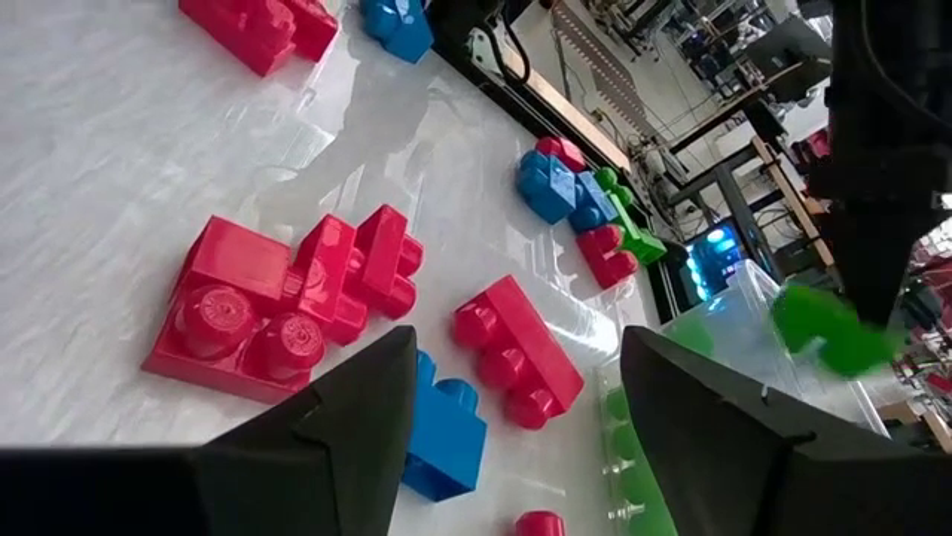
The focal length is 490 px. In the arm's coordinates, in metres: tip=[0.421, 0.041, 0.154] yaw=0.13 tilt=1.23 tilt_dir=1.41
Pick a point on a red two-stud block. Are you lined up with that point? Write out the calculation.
Red two-stud block: at (259, 307)
Going straight down, the gripper lands at: (256, 518)
Offset right in the picture ~ -0.035 m
Offset up in the picture ~ 0.074 m
Picture right, in the arm's axes = (cos(yaw), sin(yaw)) = (cos(0.13), sin(0.13)) = (0.992, 0.130)
Picture up, in the arm's axes = (-sin(yaw), cos(yaw)) = (-0.130, 0.992)
Move = offset right * picture right + offset up * picture up = -0.035 * (0.992, 0.130) + 0.074 * (-0.130, 0.992) = (-0.044, 0.069) m
New position = tip + move = (0.421, 0.041) + (-0.044, 0.069) = (0.377, 0.110) m
Length of the move = sqrt((-0.044)**2 + 0.069**2) = 0.082 m
Lined up (within 0.02 m)? 0.082 >= 0.02, so no
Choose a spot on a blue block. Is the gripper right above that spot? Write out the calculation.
Blue block: at (448, 436)
Going straight down, the gripper lands at: (256, 518)
Offset right in the picture ~ 0.069 m
Offset up in the picture ~ 0.044 m
Picture right, in the arm's axes = (cos(yaw), sin(yaw)) = (cos(0.13), sin(0.13)) = (0.992, 0.130)
Picture up, in the arm's axes = (-sin(yaw), cos(yaw)) = (-0.130, 0.992)
Move = offset right * picture right + offset up * picture up = 0.069 * (0.992, 0.130) + 0.044 * (-0.130, 0.992) = (0.063, 0.053) m
New position = tip + move = (0.421, 0.041) + (0.063, 0.053) = (0.484, 0.094) m
Length of the move = sqrt(0.063**2 + 0.053**2) = 0.082 m
Lined up (within 0.02 m)? 0.082 >= 0.02, so no
